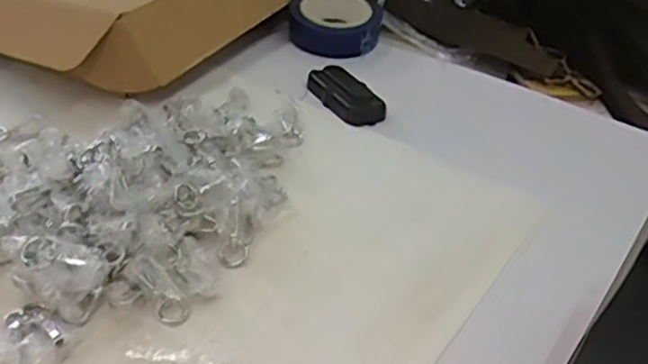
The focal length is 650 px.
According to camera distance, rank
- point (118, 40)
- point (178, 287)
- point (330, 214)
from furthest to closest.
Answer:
point (118, 40) → point (330, 214) → point (178, 287)

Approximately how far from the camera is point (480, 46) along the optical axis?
2.680 ft

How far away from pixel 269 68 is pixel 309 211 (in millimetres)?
273

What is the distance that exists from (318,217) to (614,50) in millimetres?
484

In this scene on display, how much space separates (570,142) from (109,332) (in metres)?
0.593

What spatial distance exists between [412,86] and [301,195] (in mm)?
373

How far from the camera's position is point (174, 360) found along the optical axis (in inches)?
16.92

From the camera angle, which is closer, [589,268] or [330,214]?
[330,214]

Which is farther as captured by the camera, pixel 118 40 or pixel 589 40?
pixel 589 40

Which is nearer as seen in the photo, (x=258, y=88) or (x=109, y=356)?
(x=109, y=356)

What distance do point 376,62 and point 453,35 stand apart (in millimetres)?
117

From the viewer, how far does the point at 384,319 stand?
1.507 ft

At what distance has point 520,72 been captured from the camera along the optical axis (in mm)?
799

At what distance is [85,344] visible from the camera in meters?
0.434

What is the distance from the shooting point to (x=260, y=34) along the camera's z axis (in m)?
0.832

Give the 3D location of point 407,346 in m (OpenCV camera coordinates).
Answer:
(0.055, 0.109, 0.435)

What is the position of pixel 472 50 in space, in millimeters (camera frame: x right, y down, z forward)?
(187, -166, 827)

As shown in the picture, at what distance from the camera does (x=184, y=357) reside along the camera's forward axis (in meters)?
0.432

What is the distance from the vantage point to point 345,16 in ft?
2.791

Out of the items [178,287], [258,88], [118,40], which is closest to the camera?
[178,287]

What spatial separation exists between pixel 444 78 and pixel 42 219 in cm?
53.1

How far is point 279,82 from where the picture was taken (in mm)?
755

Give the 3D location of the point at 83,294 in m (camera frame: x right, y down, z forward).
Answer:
(-0.164, 0.076, 0.446)
